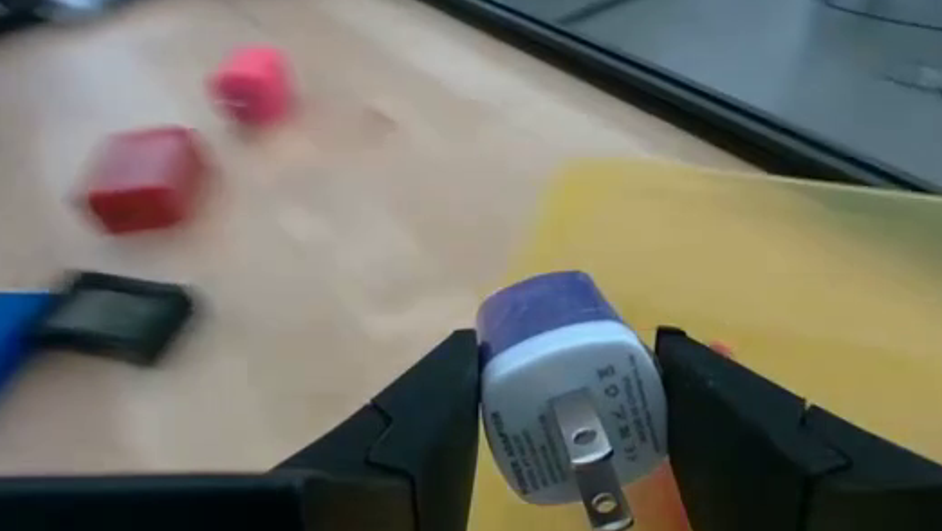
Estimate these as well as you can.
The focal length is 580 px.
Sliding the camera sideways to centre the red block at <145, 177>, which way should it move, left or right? left
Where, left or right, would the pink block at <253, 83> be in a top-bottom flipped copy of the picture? left
